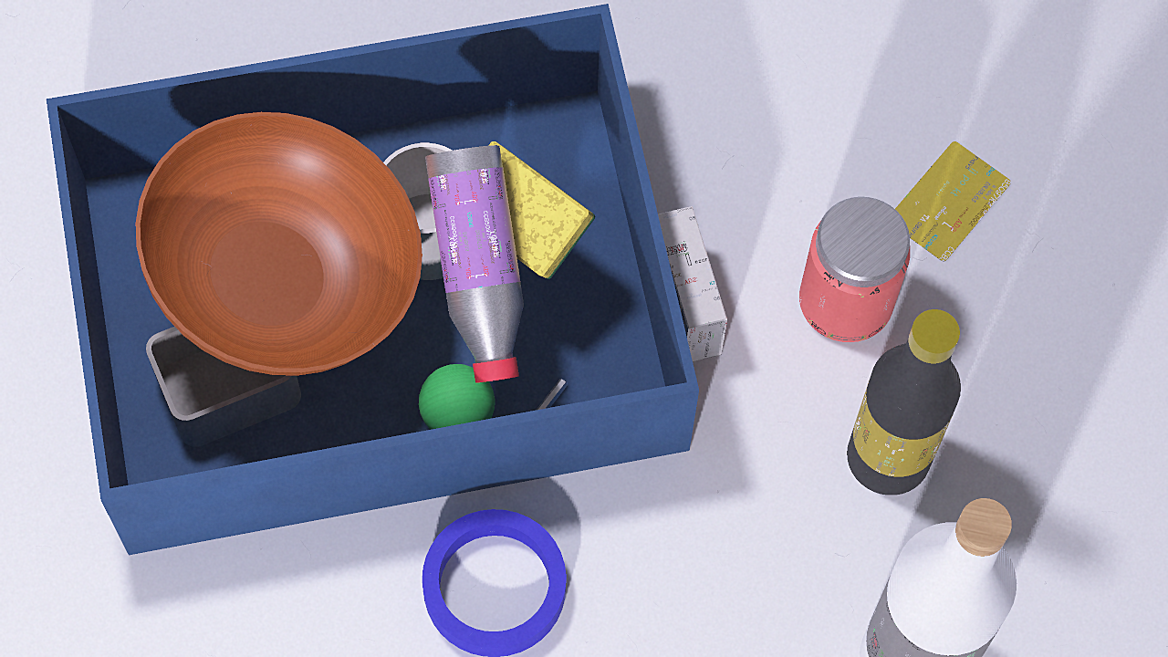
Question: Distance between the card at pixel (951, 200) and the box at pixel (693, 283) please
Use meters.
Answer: Around 0.23 m, point to point.

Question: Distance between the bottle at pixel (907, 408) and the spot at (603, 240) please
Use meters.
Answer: Around 0.31 m, point to point.

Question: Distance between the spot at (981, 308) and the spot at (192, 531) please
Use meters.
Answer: Around 0.59 m, point to point.

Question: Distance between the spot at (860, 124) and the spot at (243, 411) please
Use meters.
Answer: Around 0.51 m, point to point.

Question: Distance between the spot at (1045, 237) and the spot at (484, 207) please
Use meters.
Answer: Around 0.44 m, point to point.

